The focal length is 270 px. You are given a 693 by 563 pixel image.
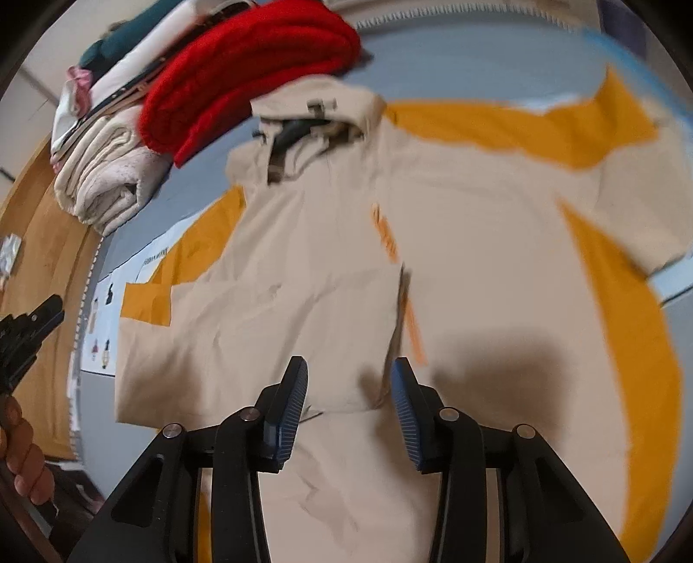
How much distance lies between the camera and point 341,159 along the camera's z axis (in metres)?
0.302

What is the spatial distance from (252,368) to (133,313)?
27.7 cm

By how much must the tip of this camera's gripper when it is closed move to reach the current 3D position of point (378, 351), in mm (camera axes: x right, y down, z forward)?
(24, 10, 84)

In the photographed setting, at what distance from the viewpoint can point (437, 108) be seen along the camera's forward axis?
27.5 cm

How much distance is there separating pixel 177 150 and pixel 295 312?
25.14 inches

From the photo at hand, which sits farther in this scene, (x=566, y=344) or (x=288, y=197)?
(x=288, y=197)

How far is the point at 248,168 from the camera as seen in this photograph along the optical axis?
12.24 inches

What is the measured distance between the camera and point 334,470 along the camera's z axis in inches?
7.37

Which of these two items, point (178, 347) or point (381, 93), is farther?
point (381, 93)

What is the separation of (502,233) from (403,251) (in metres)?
0.094

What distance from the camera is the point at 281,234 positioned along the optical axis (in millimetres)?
297

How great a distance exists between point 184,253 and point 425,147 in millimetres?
385

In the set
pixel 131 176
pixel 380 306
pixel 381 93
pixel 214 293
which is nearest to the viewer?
pixel 380 306

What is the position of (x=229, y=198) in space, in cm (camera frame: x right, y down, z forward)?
(-18.8, -15.1, 38.0)

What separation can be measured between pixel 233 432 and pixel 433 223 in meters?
0.230

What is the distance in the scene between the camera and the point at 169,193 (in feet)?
1.820

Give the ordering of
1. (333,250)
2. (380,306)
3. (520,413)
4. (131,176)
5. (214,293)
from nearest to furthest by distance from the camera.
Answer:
(520,413) → (380,306) → (333,250) → (214,293) → (131,176)

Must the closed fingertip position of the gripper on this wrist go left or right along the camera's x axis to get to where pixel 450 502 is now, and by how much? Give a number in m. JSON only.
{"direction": "right", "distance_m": 0.022}

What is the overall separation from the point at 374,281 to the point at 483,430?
0.176 meters

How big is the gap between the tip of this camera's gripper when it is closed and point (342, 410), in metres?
0.097

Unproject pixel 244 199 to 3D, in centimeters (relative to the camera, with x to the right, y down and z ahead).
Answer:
(-14.0, -12.9, 33.3)

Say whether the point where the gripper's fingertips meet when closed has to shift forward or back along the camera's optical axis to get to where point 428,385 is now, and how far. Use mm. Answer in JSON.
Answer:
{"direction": "forward", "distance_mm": 60}

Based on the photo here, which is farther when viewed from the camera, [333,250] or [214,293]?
[214,293]

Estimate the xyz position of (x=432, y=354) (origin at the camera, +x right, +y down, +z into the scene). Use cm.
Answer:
(6.6, 4.8, 19.7)

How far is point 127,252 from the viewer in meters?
0.572

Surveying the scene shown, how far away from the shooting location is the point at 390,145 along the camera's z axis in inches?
10.68

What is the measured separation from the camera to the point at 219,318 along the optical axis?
0.953 ft
